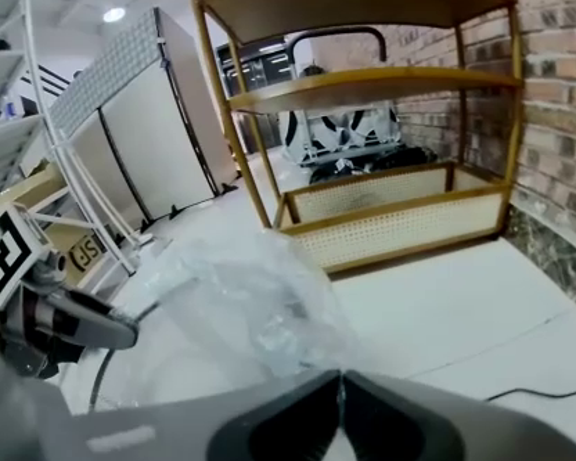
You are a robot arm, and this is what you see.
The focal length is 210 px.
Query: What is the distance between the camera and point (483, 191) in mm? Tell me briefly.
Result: 383 mm or so.
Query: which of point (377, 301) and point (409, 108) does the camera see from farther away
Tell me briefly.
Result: Point (409, 108) is the farther one.
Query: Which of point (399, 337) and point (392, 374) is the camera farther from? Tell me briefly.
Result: Point (399, 337), by depth.
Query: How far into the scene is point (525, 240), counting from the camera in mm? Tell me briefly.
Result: 350 mm from the camera.
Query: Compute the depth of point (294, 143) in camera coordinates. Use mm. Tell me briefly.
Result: Roughly 1221 mm.
